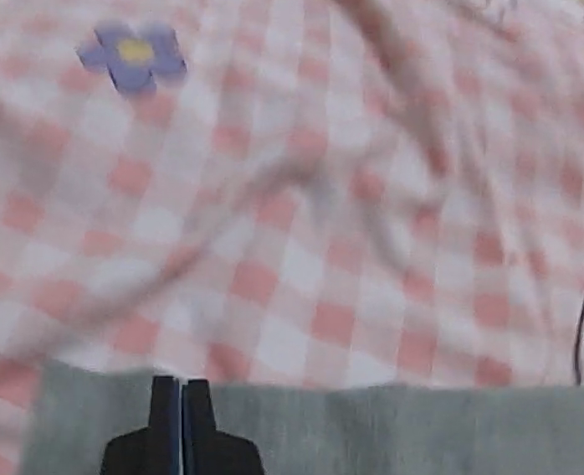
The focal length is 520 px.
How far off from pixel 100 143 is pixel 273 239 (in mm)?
84

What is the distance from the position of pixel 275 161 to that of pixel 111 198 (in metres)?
0.07

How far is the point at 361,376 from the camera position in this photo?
0.19m

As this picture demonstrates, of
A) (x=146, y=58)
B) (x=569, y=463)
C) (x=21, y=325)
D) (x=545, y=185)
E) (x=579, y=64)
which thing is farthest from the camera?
(x=579, y=64)

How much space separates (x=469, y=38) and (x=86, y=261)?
0.928 feet

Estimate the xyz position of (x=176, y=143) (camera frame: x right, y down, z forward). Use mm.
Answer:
(-50, -41, 216)

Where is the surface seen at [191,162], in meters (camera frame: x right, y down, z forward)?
(-0.043, -0.032, 0.214)

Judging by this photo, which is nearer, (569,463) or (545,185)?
(569,463)

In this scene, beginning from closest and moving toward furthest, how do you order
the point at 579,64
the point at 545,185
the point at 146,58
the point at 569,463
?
the point at 569,463 → the point at 146,58 → the point at 545,185 → the point at 579,64

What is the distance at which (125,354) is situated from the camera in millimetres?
172

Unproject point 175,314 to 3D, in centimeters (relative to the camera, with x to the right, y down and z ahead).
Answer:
(-4.3, 2.9, 18.7)

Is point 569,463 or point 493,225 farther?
point 493,225

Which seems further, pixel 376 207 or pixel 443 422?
pixel 376 207

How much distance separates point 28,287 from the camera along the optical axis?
167 mm

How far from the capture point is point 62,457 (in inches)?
5.56

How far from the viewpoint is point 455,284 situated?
0.751ft

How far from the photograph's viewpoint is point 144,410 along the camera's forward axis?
0.529ft

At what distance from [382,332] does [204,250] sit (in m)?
0.08

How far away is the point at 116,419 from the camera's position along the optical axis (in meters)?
0.16

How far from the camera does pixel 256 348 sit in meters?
0.19

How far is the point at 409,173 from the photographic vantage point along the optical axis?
0.25 m

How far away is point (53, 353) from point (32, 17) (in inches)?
7.41

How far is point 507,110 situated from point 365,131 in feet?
0.35
